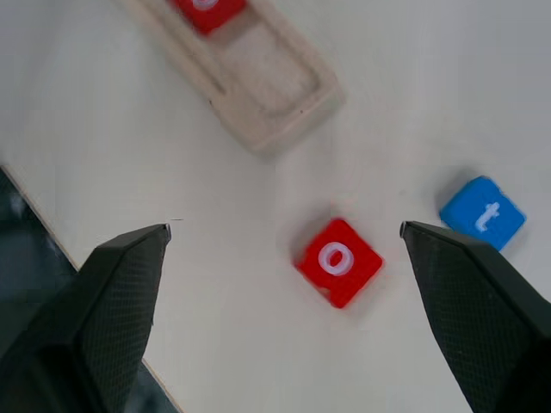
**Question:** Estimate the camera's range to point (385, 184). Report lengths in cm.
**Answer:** Roughly 16.8 centimeters

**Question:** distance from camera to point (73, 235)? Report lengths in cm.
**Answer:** Roughly 16.0 centimeters

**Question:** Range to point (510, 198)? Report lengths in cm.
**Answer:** Roughly 17.0 centimeters

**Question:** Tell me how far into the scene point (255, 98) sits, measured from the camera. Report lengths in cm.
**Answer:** Roughly 17.2 centimeters

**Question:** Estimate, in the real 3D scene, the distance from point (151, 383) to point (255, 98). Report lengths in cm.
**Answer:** Roughly 14.2 centimeters

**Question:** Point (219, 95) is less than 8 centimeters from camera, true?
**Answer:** No

